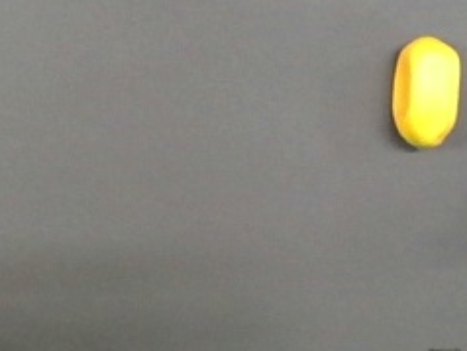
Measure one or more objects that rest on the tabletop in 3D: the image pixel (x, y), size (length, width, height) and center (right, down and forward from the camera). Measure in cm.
yellow object: [426, 83], [8.1, 4.6, 4.0], [14.4, -6.3, 57.3] cm

